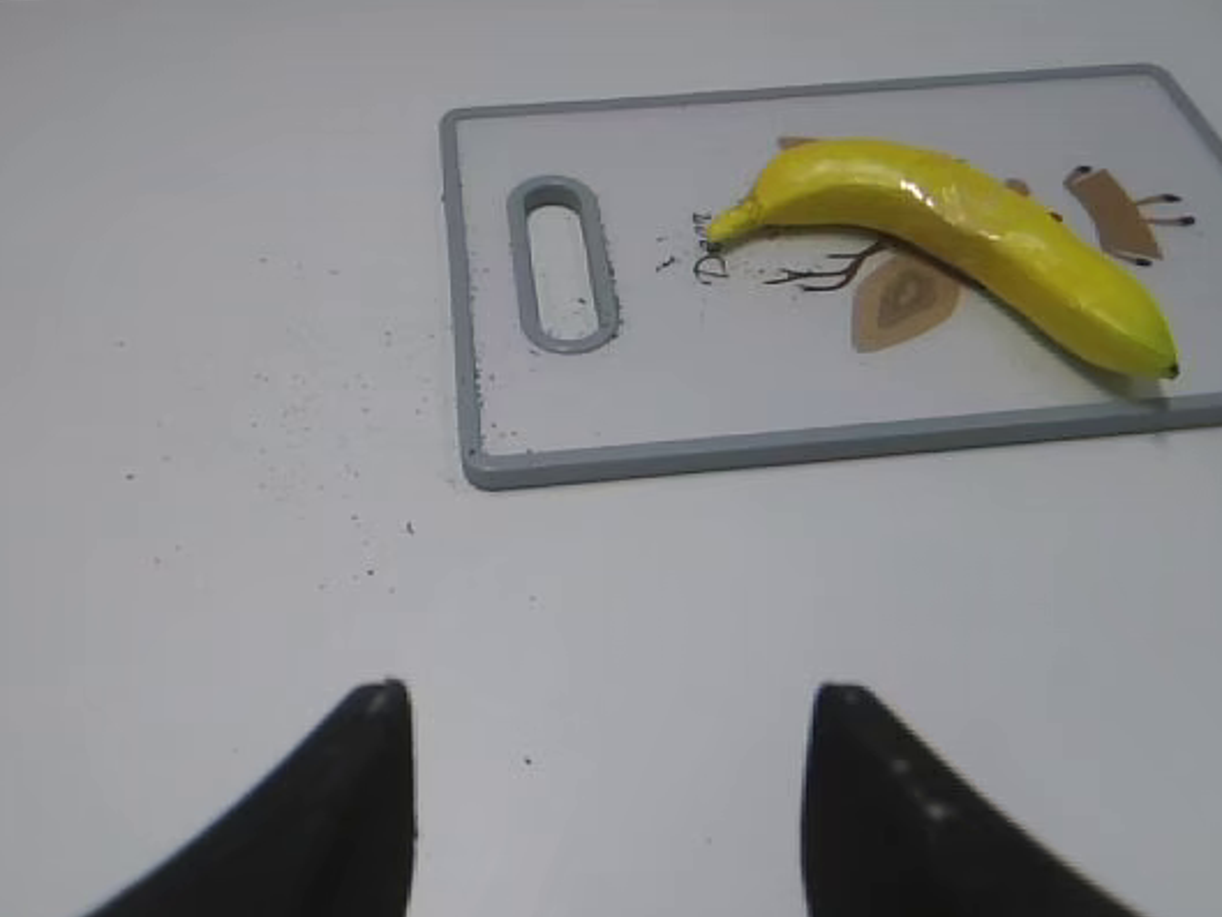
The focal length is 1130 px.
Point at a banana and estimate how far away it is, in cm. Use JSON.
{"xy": [918, 195], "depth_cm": 46.6}
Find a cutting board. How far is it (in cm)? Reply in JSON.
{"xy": [620, 356], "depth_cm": 45.2}
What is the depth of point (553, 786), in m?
0.344
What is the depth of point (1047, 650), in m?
0.369
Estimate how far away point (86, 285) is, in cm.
48.9
